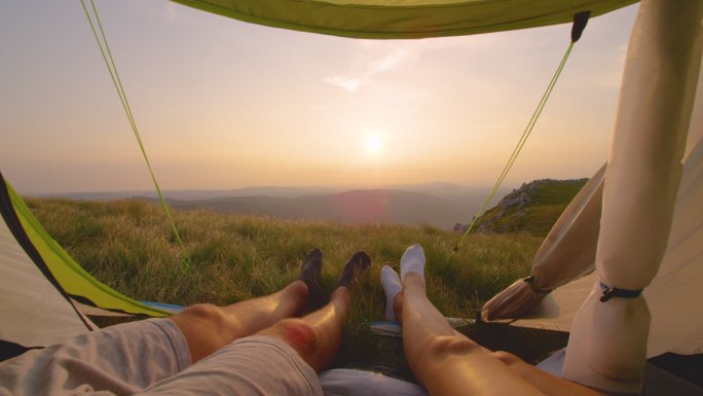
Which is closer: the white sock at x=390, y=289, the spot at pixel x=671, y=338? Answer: the spot at pixel x=671, y=338
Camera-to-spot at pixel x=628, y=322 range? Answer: 0.71 metres
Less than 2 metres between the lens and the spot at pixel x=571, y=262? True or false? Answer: true
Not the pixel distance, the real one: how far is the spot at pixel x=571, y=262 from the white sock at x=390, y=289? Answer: 0.60 metres
